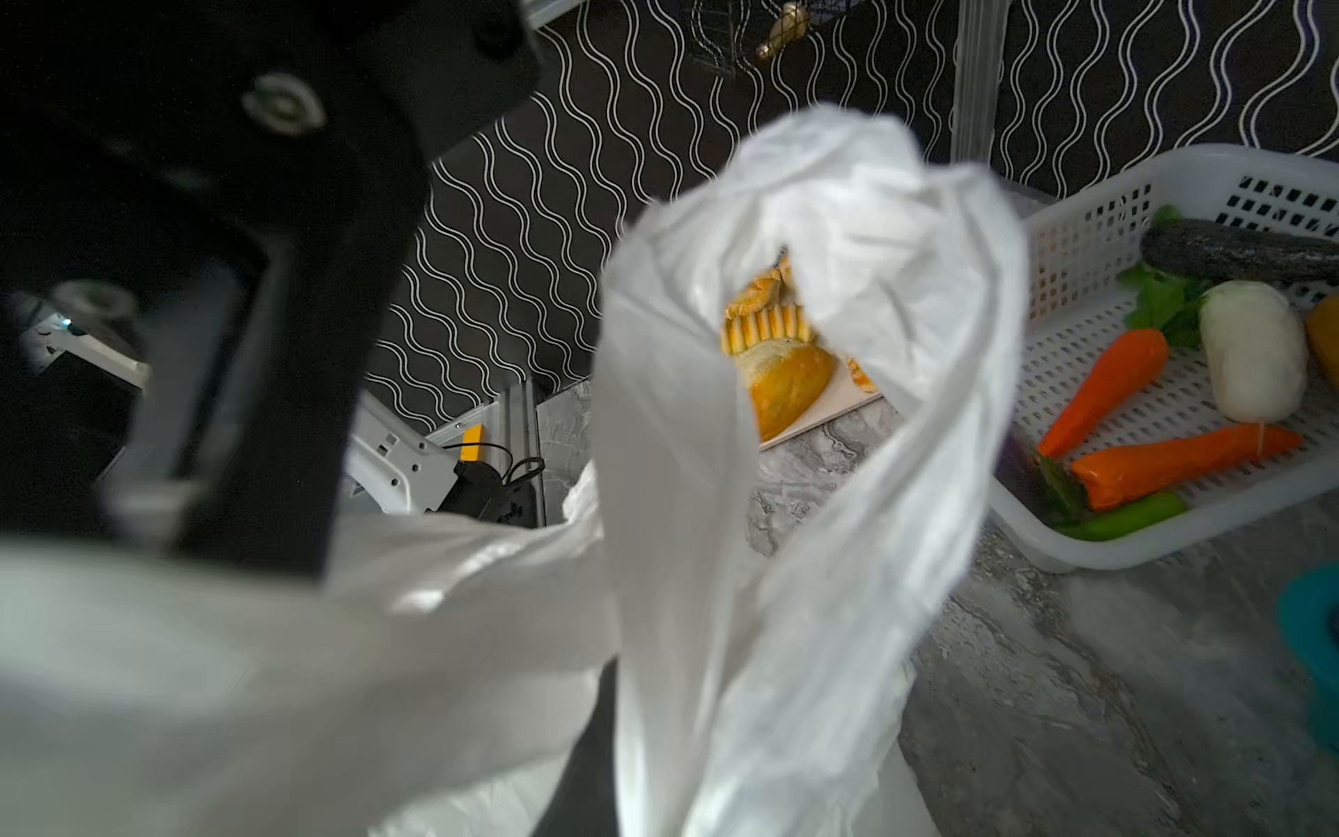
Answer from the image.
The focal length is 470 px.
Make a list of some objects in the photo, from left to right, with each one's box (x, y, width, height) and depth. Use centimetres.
1. yellow bread: [735, 338, 100, 104], 47.9 cm
2. orange carrot: [1037, 329, 133, 130], 37.1 cm
3. green pepper: [1054, 492, 134, 49], 31.7 cm
4. orange carrot: [1071, 424, 233, 87], 32.2 cm
5. green leafy vegetable: [1117, 206, 94, 143], 38.8 cm

